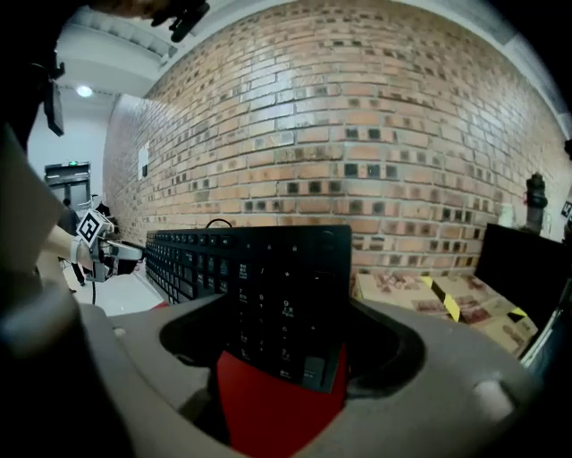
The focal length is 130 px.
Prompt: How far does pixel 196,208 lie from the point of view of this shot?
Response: Looks like 0.656 metres.

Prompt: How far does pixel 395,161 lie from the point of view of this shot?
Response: Looks like 0.344 metres.

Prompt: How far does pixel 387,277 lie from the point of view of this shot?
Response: Looks like 0.416 metres.

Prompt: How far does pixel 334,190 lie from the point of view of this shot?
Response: Looks like 0.432 metres.

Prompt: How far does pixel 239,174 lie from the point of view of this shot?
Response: Looks like 0.528 metres.

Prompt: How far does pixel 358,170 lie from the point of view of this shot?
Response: Looks like 0.392 metres.

